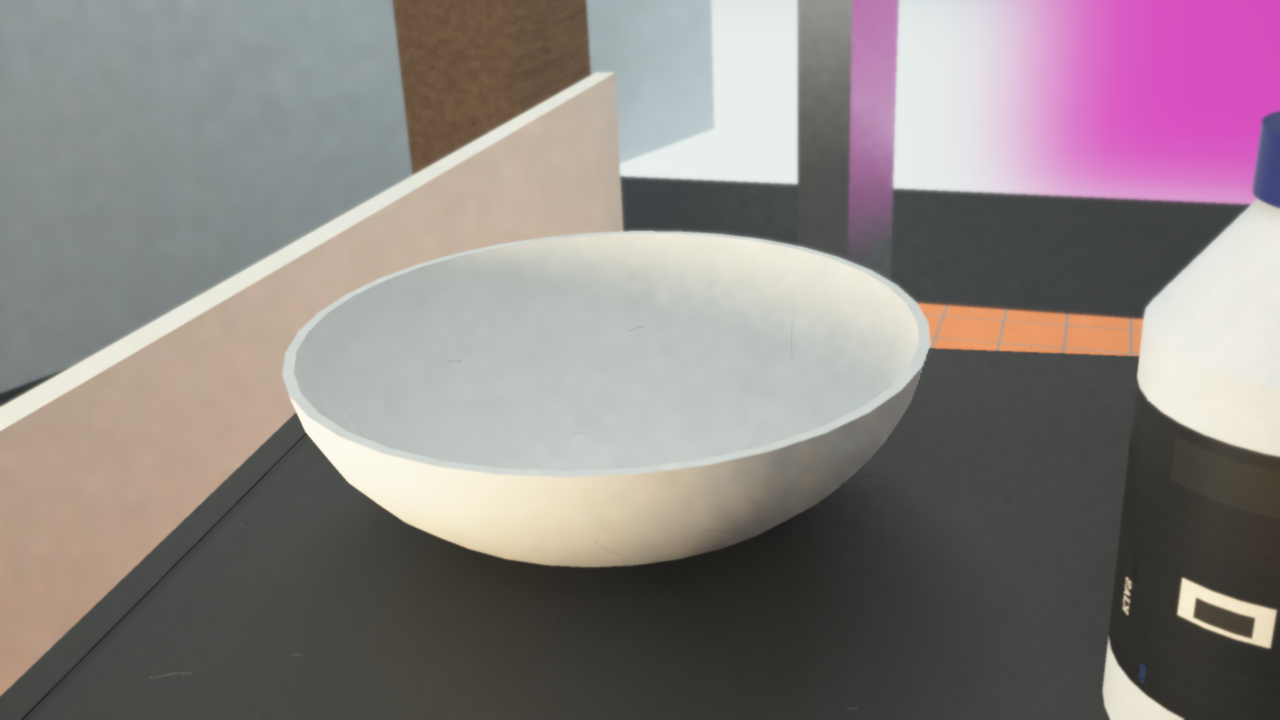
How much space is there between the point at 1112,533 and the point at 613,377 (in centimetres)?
16.5

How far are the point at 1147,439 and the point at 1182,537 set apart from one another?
2.0cm

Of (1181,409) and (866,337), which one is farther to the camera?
(866,337)

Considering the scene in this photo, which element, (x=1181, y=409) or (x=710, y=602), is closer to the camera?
(x=1181, y=409)

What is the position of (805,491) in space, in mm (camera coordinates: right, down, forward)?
(39, 31, 316)

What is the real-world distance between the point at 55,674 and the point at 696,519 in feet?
0.519

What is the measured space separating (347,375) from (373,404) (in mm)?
12

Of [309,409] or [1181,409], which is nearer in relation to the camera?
[1181,409]

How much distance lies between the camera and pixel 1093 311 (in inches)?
140.98

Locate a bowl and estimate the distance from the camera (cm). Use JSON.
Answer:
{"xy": [608, 391], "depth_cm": 43.7}

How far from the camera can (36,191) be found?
11.057 feet

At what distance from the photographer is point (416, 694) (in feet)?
1.001

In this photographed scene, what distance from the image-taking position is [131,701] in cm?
30.7

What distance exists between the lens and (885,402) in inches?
12.57

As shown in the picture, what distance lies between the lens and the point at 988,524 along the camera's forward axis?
36.3 cm

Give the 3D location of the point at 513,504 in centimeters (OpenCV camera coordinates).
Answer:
(-2.8, 3.2, 29.8)

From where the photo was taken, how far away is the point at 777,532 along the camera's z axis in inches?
14.34

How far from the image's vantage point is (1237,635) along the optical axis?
0.248 meters
